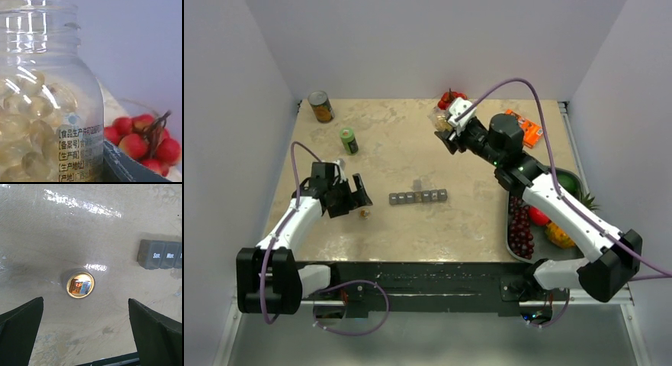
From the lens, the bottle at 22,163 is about 9.1 cm away.
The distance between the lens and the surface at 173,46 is 58.5 cm.
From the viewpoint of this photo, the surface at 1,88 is 9.3 cm away.
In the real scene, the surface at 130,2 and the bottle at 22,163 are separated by 53.8 cm, point to point.
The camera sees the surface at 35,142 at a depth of 9.2 cm.
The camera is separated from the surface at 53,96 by 9.5 cm.
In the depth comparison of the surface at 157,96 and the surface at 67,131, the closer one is the surface at 67,131.
